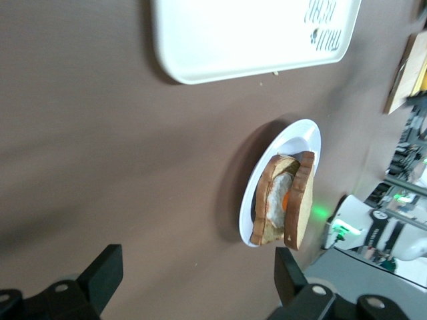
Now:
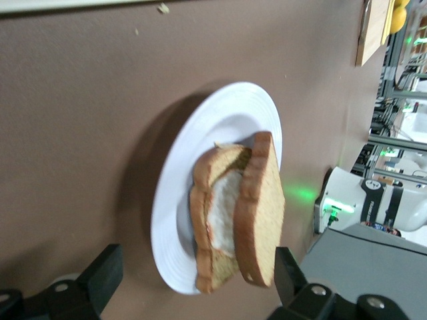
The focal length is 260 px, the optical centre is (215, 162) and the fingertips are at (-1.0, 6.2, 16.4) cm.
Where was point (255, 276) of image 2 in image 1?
[293, 238]
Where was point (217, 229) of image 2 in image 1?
[272, 206]
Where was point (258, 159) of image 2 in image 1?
[304, 168]
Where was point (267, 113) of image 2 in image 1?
[315, 141]
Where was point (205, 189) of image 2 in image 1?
[269, 179]
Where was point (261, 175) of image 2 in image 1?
[307, 177]
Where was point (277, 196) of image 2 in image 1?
[310, 197]
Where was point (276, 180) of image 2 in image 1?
[311, 186]
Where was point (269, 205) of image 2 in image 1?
[307, 199]
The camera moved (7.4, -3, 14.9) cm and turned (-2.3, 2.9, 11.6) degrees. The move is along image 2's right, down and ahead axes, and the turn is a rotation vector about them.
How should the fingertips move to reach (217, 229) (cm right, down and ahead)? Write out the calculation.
Same point in image 1: (272, 206)
Lens distortion: small
Without the rotation = (272, 206) rotated by (2.3, -2.9, -11.6) degrees = (265, 184)
Shift in x = 265 - 217 = 48 px
Pixels from centre = 265 - 215 = 50 px
Depth = (focal length * move right - pixels from centre * move ahead) / shift = (260 * 7.4 - 50 * 14.9) / 48 = (1924 - 745) / 48 = 1179 / 48 = 24.6 cm
Right of the camera = (x - centre x) * depth / focal length = (217 - 215) * 24.6 / 260 = 0.2 cm
Down from the camera = (y - centre y) * depth / focal length = (229 - 162) * 24.6 / 260 = 6.3 cm
Offset = (right, down, depth) - fingertips = (0.2, 6.3, 24.6) - (-1.0, 6.2, 16.4) = (1.2, 0.1, 8.2) cm
Would closing now pinch that exact spot? no
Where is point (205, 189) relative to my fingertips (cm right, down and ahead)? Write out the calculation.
Same point in image 1: (269, 179)
Lens distortion: small
Without the rotation = (269, 179) rotated by (2.3, -2.9, -11.6) degrees = (257, 159)
Shift in x = 257 - 205 = 52 px
Pixels from centre = 257 - 215 = 42 px
Depth = (focal length * move right - pixels from centre * move ahead) / shift = (260 * 7.4 - 42 * 14.9) / 52 = (1924 - 625.8) / 52 = 1298.2 / 52 = 25.0 cm
Right of the camera = (x - centre x) * depth / focal length = (205 - 215) * 25.0 / 260 = -1.0 cm
Down from the camera = (y - centre y) * depth / focal length = (189 - 162) * 25.0 / 260 = 2.6 cm
Offset = (right, down, depth) - fingertips = (-1.0, 2.6, 25.0) - (-1.0, 6.2, 16.4) = (0.0, -3.6, 8.6) cm
Would closing now pinch that exact spot? no
